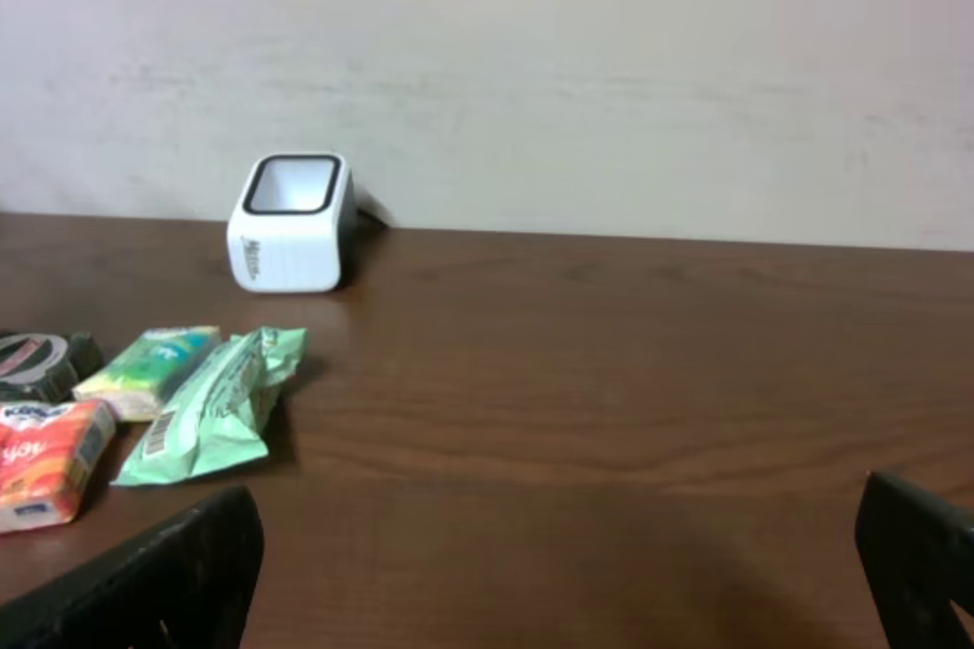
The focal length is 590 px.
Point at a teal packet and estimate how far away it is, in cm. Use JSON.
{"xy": [202, 438], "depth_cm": 29.8}
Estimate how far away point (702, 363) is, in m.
0.420
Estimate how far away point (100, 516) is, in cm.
29.2
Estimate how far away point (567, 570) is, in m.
0.272
